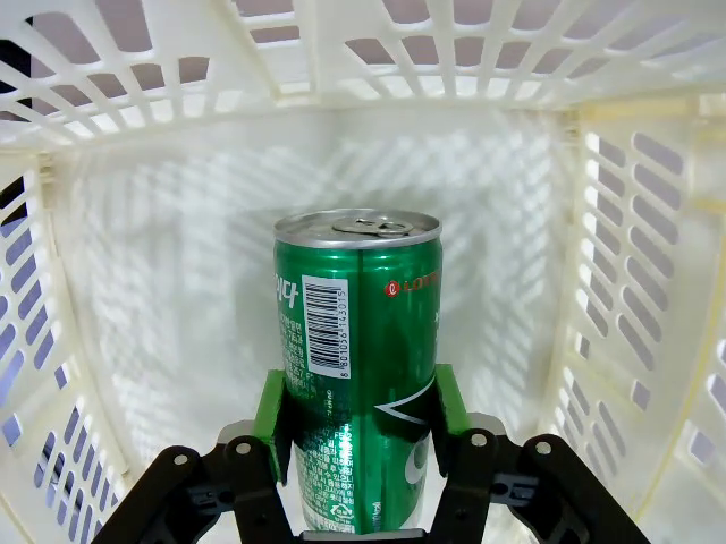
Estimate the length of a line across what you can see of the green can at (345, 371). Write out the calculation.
Real size ~ 4.7 cm
Endpoints: (285, 371), (435, 371)
Apparent size = 435 - 285 = 150 px
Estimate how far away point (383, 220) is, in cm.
12.5
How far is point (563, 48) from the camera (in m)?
0.074
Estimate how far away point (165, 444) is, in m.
0.189
